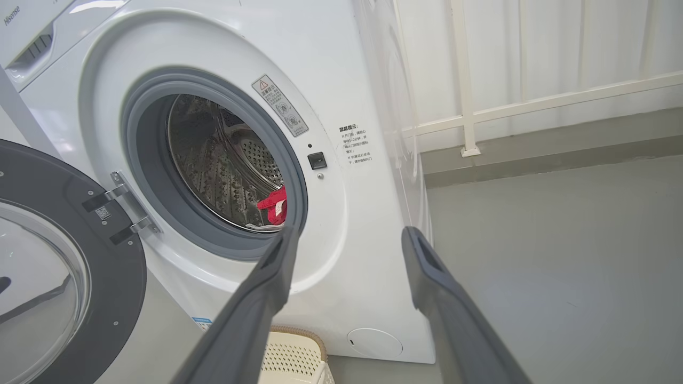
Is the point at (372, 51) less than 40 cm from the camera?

Yep

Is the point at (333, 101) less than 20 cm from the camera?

Nope

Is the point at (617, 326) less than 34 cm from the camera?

Nope

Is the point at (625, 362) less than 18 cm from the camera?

Nope

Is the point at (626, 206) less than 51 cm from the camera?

Nope

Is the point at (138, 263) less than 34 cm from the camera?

Nope

